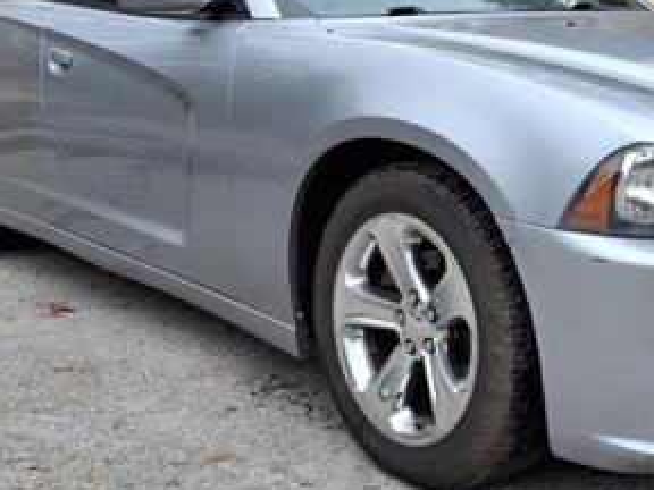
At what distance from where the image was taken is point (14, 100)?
4944 millimetres

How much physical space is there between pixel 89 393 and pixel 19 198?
48.2 inches

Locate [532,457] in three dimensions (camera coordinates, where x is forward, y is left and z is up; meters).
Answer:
(3.09, -0.50, -0.52)

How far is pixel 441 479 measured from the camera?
3177 millimetres

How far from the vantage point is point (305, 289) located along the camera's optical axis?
3609 mm

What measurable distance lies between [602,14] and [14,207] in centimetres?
243

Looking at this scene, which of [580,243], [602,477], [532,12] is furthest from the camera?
[532,12]

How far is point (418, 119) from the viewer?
10.1ft

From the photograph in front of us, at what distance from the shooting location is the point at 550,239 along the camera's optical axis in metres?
2.74

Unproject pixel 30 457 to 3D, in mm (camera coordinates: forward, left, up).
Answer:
(3625, 807, -580)

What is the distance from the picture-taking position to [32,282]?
5.37 meters

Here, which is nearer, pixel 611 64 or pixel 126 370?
pixel 611 64

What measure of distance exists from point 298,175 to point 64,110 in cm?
143

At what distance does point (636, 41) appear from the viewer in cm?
346

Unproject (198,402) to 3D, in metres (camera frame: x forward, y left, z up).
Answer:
(3.98, 0.39, -0.48)

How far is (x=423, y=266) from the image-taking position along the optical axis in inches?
126

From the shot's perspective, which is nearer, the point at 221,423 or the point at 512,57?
the point at 512,57

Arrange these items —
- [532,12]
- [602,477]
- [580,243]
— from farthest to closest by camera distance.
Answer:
[532,12]
[602,477]
[580,243]

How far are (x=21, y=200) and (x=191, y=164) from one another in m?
1.34

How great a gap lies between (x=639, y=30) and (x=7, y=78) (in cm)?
250

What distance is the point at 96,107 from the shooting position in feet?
14.4

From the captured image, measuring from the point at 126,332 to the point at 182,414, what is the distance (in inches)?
33.5

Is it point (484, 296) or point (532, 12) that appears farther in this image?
point (532, 12)
